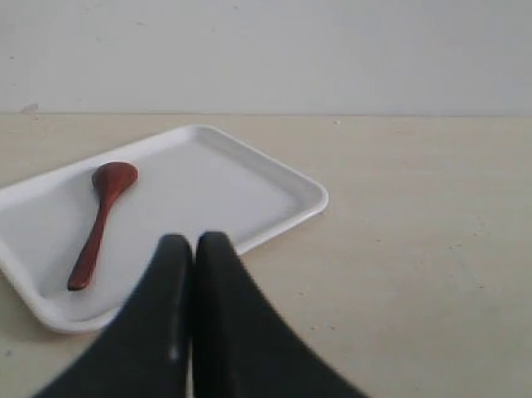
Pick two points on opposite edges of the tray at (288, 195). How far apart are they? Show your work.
True span ≈ 26.5 cm
Edges: (5, 275), (295, 170)
Span in the image = √((295 − 5)² + (275 − 170)²) = 308 px
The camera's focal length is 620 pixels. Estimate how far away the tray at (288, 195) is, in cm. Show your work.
Depth = focal length × true span / span in the image = 620 × 26.5 / 308 = 53.3 cm
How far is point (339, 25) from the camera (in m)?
0.65
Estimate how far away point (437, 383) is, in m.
0.36
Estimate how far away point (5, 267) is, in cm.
45.0
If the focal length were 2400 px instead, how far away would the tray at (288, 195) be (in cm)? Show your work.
Depth = focal length × true span / span in the image = 2400 × 26.5 / 308 = 206.5 cm
